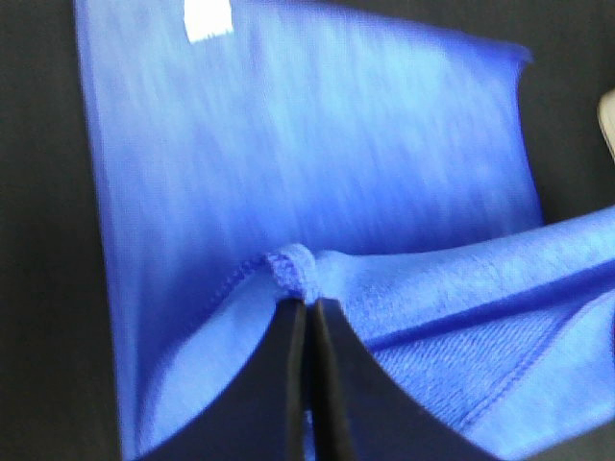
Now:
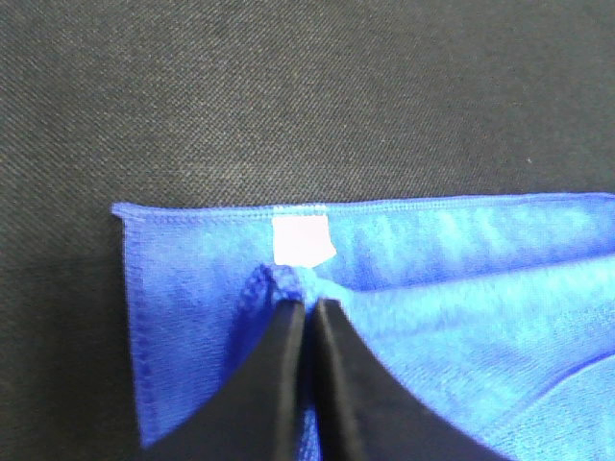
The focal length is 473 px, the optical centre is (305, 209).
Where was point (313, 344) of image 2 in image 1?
on the gripper
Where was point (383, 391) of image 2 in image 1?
on the gripper
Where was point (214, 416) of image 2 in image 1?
on the gripper
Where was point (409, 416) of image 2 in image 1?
on the gripper
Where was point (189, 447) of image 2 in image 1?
on the gripper
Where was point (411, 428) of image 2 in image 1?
on the gripper
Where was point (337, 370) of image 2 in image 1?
on the gripper
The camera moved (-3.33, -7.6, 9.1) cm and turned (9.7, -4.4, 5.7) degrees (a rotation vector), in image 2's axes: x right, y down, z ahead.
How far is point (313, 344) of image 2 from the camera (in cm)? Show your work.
Match in image 1: it moves with the camera, so can't triangulate
Depth ≈ 10.4 cm
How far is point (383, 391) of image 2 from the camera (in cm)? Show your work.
Match in image 1: it moves with the camera, so can't triangulate
Depth ≈ 7.7 cm
